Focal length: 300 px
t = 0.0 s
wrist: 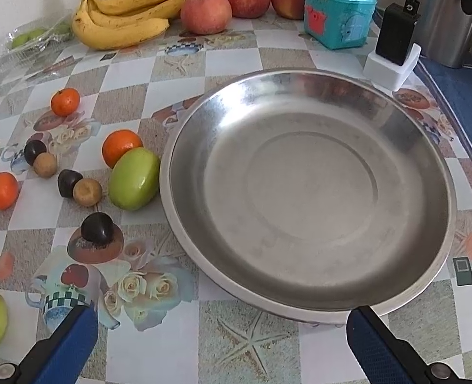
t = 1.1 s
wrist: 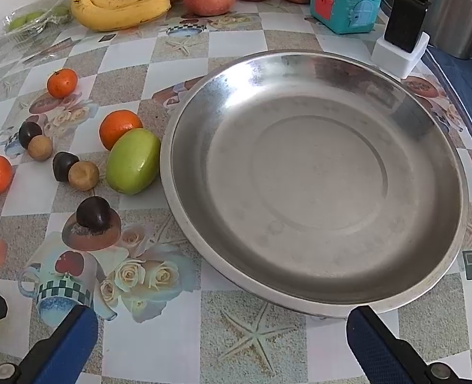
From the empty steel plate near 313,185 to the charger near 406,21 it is 22.3 cm.
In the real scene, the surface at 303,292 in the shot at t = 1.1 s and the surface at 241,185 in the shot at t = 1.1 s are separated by 9.0 cm, point to point.
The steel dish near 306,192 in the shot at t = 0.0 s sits 23.1 cm from the camera.
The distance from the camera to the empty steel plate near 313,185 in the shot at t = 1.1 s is 21.6 cm.
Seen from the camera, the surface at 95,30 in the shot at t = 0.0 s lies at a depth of 36.4 cm.
